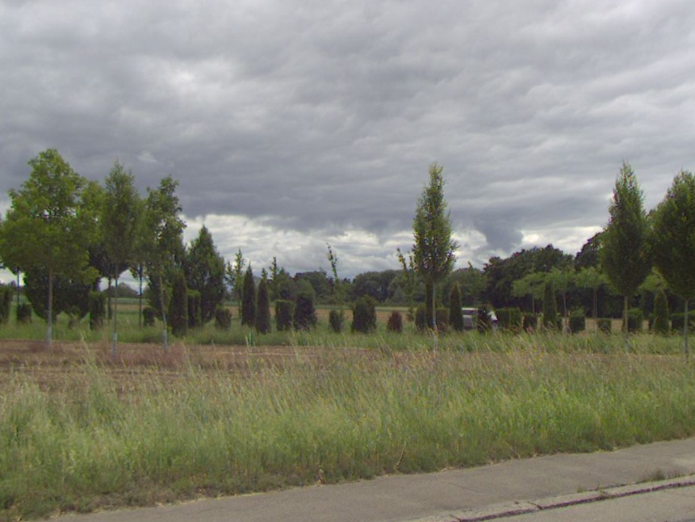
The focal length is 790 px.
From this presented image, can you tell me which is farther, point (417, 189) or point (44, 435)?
point (417, 189)

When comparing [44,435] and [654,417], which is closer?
[44,435]

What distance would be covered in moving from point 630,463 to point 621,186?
17.0 meters

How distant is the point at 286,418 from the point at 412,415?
4.88 feet

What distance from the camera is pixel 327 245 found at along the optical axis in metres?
41.9

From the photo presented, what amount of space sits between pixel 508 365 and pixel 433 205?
9.91 m

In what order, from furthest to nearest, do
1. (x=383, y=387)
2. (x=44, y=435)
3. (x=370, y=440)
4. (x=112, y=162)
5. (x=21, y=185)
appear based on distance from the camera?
(x=21, y=185)
(x=112, y=162)
(x=383, y=387)
(x=370, y=440)
(x=44, y=435)

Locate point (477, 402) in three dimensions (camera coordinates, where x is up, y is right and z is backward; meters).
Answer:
(-1.59, 1.51, -9.33)

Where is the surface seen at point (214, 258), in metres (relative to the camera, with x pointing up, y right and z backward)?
(0.10, -7.01, -41.19)

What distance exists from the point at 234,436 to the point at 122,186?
45.5ft

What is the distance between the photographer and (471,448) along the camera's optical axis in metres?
7.82

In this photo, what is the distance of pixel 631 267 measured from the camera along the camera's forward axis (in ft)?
75.5

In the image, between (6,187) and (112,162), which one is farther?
(6,187)

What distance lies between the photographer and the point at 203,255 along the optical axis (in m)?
40.4

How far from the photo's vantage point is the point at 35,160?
21.9 metres

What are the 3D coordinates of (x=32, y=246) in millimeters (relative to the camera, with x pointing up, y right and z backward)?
(392, -8941, -22049)

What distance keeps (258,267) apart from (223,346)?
17269 millimetres

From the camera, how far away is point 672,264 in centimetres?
2313

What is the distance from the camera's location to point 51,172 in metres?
22.1

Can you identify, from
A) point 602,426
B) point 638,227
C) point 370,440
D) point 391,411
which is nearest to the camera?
point 370,440

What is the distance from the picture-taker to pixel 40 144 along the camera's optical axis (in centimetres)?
2240

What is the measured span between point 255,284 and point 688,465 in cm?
2689

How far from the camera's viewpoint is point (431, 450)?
7.56m
